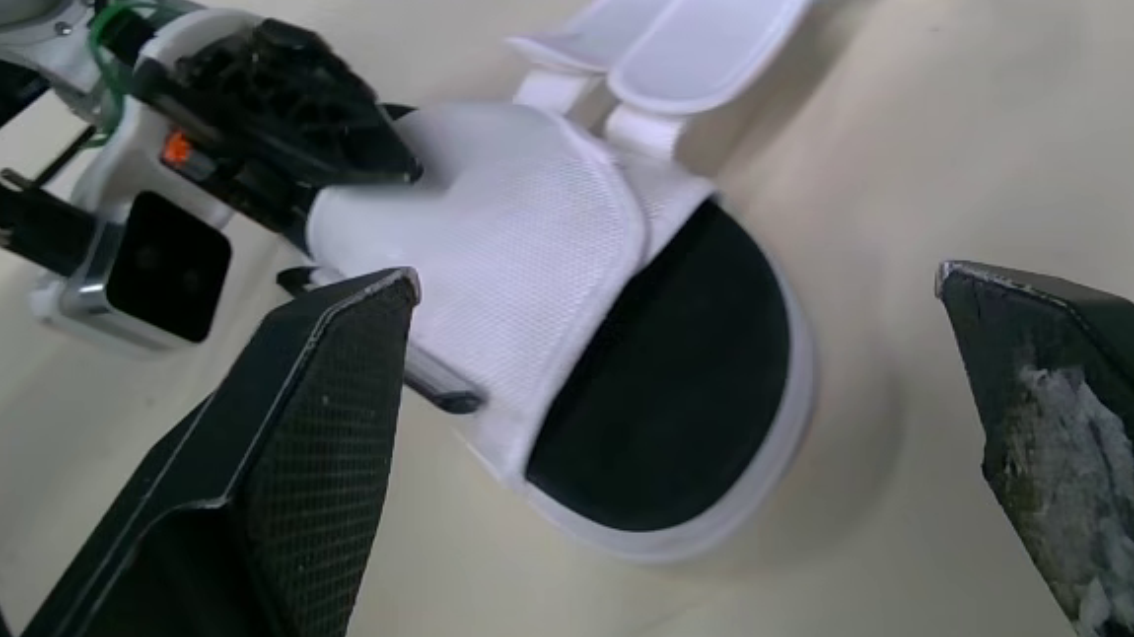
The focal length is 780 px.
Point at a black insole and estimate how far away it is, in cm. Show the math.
Location: (665, 411)
Endpoints: (595, 522), (762, 254)
Size in pixels = √((762 − 595)² + (522 − 254)²) = 316 px
Real size ≈ 8.6 cm
Distance from the camera = focal length × real size ÷ size in pixels = 780 × 8.6 ÷ 316 = 21.2 cm
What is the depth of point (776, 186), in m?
0.25
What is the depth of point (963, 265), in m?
0.10
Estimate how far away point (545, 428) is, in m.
0.20
